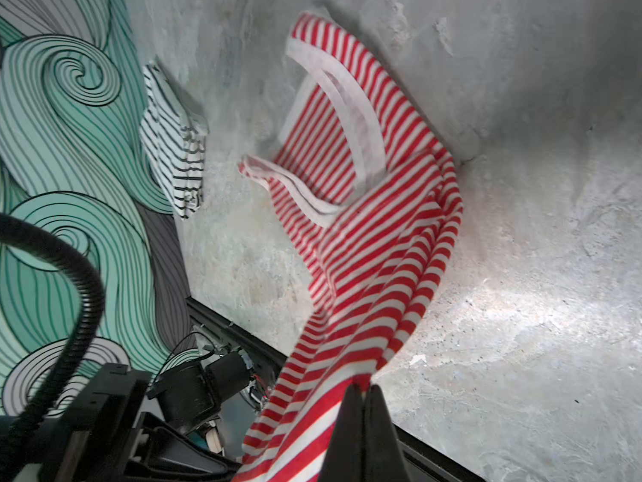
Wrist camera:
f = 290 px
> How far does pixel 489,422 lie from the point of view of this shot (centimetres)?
20.5 centimeters.
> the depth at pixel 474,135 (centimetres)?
17.3 centimeters.
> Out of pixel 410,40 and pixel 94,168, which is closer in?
Pixel 410,40.
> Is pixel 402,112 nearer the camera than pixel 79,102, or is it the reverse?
Pixel 402,112.
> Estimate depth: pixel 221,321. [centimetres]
57.5 centimeters.
